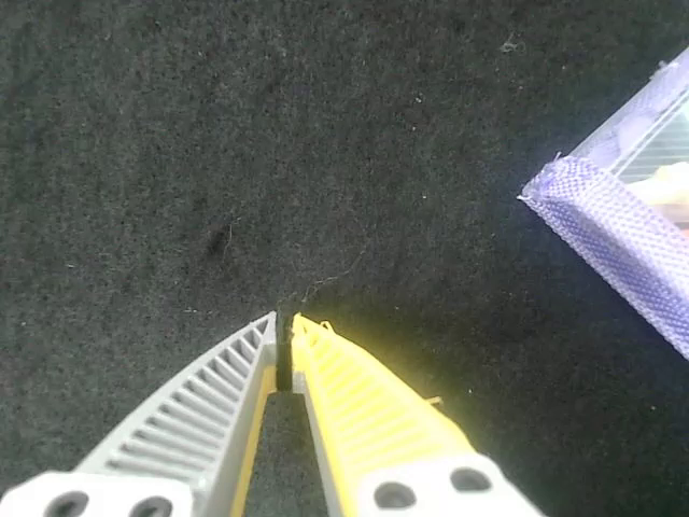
The spot at (489, 338) to the spot at (31, 115), how far?
(A) 16.3 centimetres
(B) 9.2 centimetres
Answer: A
What distance separates the spot at (489, 338) from the camera?
(A) 66.4 centimetres
(B) 31.1 centimetres
(C) 141.5 centimetres
(D) 14.6 centimetres
Answer: D
Along the viewing direction, how far away is the spot at (682, 408)?
(A) 6.8 centimetres
(B) 28.6 centimetres
(C) 14.0 centimetres
Answer: C
Checking: how far is the spot at (497, 117) from my camera right now?
(A) 14.4 centimetres
(B) 9.5 centimetres
Answer: A
How far back from the lens is the spot at (429, 43)?
(A) 14.7 centimetres
(B) 30.6 centimetres
Answer: A
